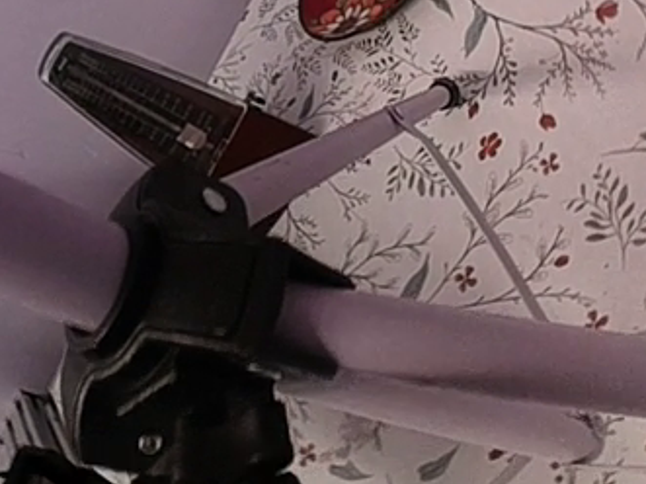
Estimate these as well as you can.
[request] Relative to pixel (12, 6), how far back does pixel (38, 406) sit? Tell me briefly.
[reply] About 106 millimeters further away.
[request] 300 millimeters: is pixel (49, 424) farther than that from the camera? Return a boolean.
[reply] true
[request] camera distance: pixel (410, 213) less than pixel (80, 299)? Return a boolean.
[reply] false
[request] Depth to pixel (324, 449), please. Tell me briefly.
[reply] Close to 381 millimeters.
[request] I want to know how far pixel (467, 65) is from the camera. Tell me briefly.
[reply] About 413 millimeters from the camera.
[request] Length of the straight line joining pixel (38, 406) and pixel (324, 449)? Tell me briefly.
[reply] Around 467 millimeters, point to point.
